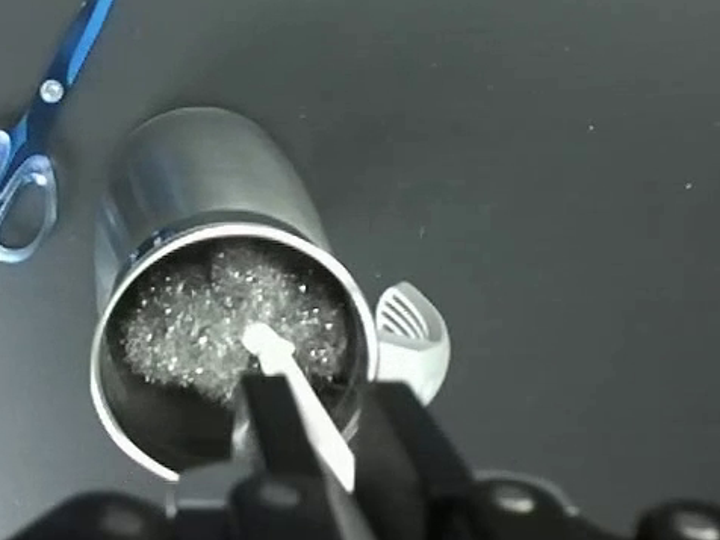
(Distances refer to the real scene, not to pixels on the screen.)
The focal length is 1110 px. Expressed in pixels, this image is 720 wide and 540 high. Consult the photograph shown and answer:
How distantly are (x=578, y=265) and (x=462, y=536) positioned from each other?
47.0cm

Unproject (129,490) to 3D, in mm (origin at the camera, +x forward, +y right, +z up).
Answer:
(579, -122, -119)

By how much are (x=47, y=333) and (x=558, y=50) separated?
0.28m

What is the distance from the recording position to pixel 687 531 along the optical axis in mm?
128

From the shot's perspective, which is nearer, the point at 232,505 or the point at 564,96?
the point at 232,505

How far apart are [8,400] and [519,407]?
0.877ft

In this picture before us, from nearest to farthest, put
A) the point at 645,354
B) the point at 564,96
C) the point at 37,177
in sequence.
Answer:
the point at 37,177 < the point at 564,96 < the point at 645,354

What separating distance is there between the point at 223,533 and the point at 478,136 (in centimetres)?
45.0

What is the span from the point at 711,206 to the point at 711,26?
8.6 centimetres

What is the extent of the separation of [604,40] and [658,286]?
127mm

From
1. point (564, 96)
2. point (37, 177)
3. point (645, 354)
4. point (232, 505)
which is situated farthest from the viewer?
point (645, 354)

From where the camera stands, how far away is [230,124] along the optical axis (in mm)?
506

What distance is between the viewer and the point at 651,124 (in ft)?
1.88

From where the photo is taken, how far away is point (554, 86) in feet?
1.84

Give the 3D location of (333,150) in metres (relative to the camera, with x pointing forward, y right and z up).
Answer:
(0.551, -0.014, 0.058)

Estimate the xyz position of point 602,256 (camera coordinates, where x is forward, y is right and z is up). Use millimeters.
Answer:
(588, 117, 6)

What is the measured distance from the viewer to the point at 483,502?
13.1 cm

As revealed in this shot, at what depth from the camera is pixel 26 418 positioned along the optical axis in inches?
22.08

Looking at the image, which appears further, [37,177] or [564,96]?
[564,96]

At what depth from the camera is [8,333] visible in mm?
548

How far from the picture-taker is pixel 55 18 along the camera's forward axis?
51.2 centimetres

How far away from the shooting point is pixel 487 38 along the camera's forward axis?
550mm
